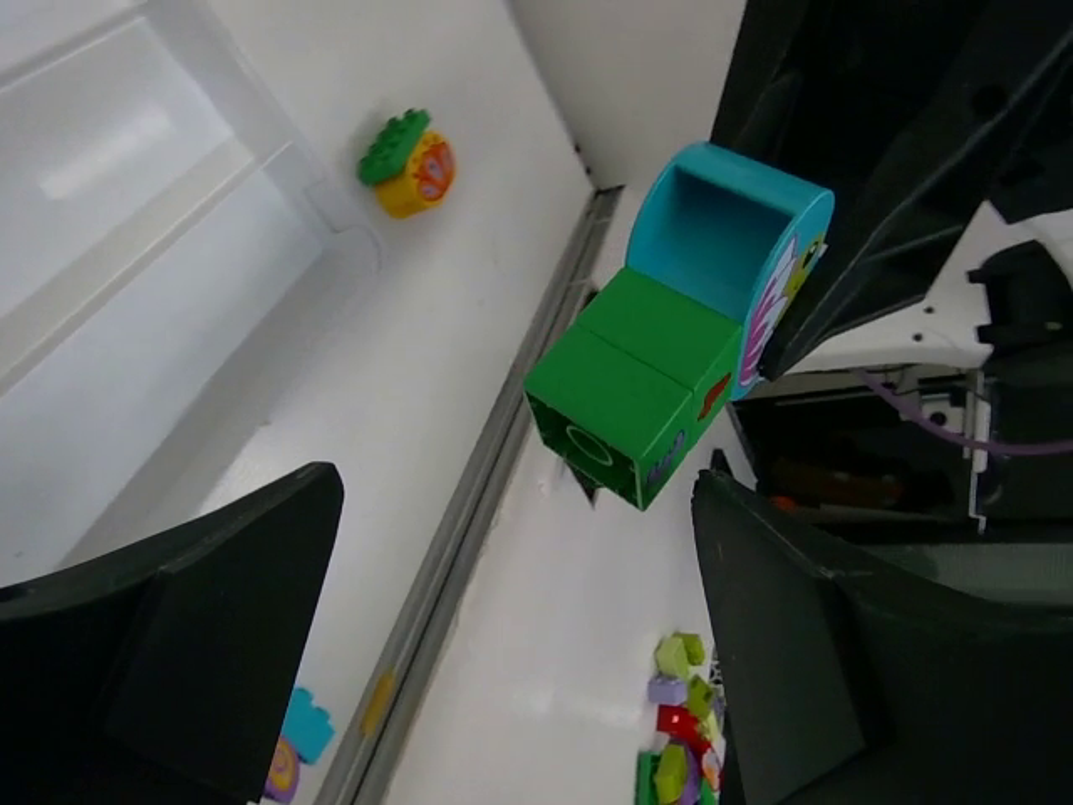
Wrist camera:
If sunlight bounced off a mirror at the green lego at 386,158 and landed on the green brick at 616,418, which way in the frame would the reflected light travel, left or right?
Right.
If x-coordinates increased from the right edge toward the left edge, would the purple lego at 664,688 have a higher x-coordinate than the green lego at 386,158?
No.
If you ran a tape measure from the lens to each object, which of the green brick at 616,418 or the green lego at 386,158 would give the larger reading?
The green lego.
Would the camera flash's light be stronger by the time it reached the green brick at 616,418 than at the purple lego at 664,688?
Yes.
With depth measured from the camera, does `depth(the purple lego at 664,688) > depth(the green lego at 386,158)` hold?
Yes.
